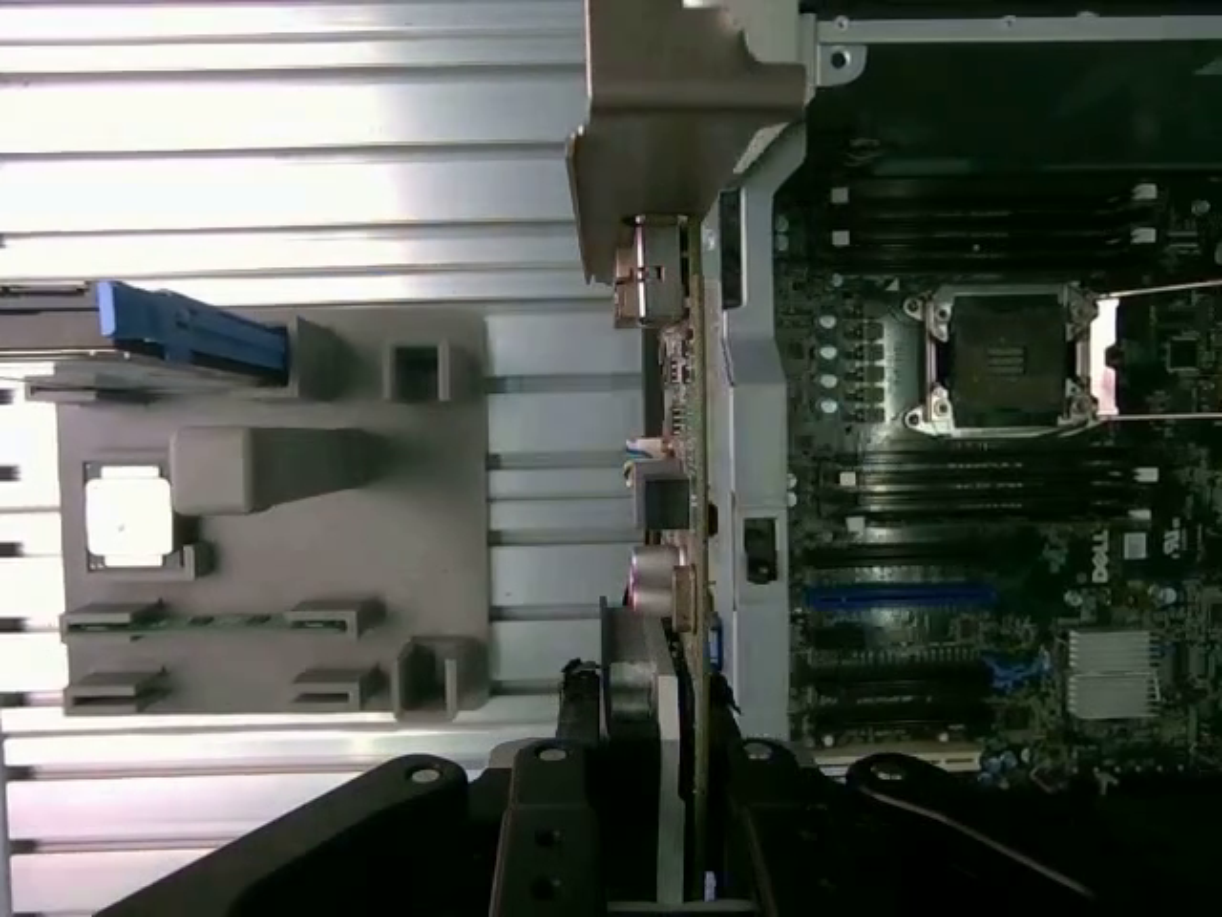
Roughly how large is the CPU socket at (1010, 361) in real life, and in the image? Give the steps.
True span: about 8.1 cm
Opposite edges: (925, 361), (1089, 361)
Apparent span = 1089 - 925 = 164 px
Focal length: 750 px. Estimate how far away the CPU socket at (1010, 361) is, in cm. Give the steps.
Distance from the camera = focal length * true span / apparent span = 750 * 8.1 / 164 = 37.0 cm
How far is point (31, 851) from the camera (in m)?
0.401
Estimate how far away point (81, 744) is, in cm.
39.6
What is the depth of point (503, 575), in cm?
39.3
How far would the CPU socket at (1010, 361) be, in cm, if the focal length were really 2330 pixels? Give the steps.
Distance from the camera = focal length * true span / apparent span = 2330 * 8.1 / 164 = 115.1 cm
